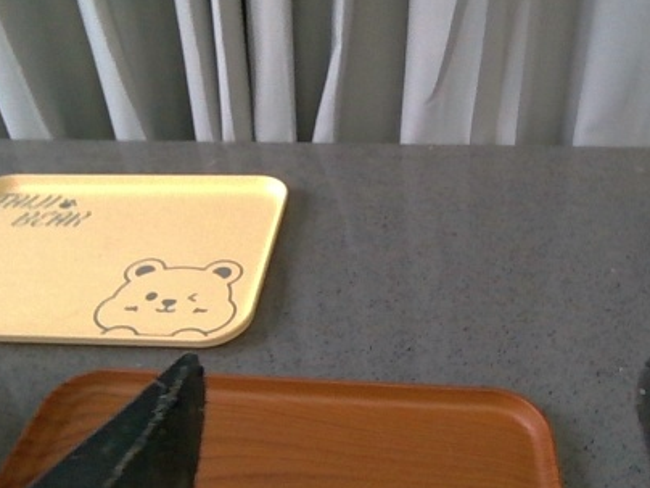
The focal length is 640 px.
i need the depth for the point at 275,90
A. 1.179 m
B. 0.660 m
C. 0.369 m
Answer: B.
which one closer to camera, the point at 488,326 or the point at 324,461?
A. the point at 488,326
B. the point at 324,461
Answer: B.
Need the farther of the point at 84,63 and the point at 4,268 from the camera.
A. the point at 84,63
B. the point at 4,268
Answer: A.
Depth-wise, the point at 160,105 or the point at 444,247: which comes first?
A. the point at 444,247
B. the point at 160,105
Answer: A.
Please estimate how far the point at 444,247 lies from the point at 275,90.
A. 0.256 m
B. 0.479 m
Answer: A.
Calculate the distance from the point at 160,105 to the point at 84,63.
A. 0.197 m
B. 0.092 m
C. 0.423 m
Answer: B.
